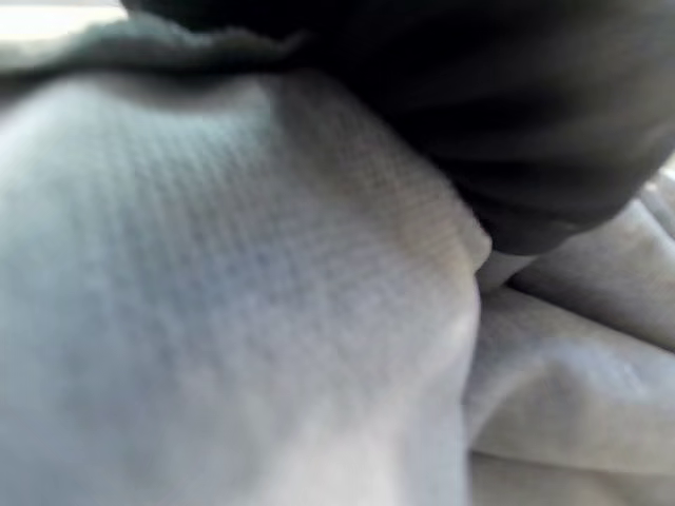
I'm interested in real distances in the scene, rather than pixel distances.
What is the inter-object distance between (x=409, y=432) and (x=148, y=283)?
0.198ft

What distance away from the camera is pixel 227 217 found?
5.7 cm

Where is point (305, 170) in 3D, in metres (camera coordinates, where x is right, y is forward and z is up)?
(-0.008, 0.064, 0.020)

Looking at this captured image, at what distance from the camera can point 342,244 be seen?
2.60 inches

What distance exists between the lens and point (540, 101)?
54 mm

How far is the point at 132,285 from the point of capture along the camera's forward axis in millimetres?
51

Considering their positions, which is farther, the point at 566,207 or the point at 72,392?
the point at 566,207

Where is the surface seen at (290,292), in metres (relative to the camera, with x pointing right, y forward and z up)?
(-0.010, 0.060, -0.004)

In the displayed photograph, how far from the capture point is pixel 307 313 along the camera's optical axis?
0.201 ft

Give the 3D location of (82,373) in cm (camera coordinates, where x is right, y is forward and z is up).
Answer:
(-3.7, 4.7, -1.5)

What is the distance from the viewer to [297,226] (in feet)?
0.205

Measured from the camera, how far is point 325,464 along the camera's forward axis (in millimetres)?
61

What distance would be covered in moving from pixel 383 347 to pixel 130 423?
1.76 inches

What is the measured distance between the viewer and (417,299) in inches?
2.88

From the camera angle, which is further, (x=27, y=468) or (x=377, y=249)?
(x=377, y=249)

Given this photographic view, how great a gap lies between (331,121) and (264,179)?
1.8 centimetres

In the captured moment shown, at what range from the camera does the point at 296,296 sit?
6.1cm

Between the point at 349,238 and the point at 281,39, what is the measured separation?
1.54 inches
